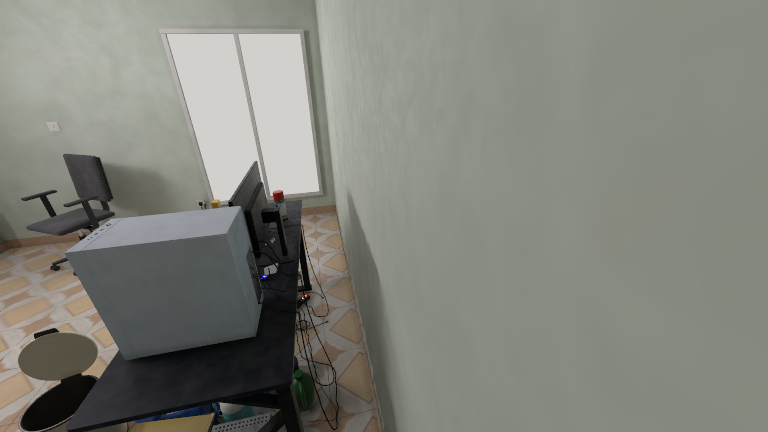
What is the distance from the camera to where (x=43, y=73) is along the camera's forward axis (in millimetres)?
2634

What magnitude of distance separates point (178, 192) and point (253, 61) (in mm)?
1643

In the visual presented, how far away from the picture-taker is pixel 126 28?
2.633 meters

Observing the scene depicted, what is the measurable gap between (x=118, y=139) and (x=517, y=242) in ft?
12.964

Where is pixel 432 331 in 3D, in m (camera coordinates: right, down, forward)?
(0.077, 0.184, 0.474)

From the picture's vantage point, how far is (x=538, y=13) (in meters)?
0.187

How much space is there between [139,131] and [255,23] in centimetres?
157.8

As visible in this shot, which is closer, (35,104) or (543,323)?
(543,323)

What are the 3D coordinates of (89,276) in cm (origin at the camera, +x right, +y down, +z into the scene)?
(-84.5, 17.4, 85.4)

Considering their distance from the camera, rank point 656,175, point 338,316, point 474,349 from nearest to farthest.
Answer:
point 656,175
point 474,349
point 338,316

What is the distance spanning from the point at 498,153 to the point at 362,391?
1.734 m

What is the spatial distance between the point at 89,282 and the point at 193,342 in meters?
0.353

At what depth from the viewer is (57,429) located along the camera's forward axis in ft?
3.884

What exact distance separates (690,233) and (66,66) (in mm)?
4111

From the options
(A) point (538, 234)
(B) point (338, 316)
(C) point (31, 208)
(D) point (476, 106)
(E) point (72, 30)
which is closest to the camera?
(A) point (538, 234)

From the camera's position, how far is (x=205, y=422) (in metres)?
1.328

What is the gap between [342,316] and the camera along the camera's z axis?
7.043 ft

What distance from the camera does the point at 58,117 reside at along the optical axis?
2785mm

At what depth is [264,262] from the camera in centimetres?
149.8

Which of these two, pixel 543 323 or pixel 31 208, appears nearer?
pixel 543 323

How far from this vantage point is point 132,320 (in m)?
0.940

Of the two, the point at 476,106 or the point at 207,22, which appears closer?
the point at 476,106

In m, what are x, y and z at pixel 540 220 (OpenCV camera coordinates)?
(0.109, 0.003, 0.206)
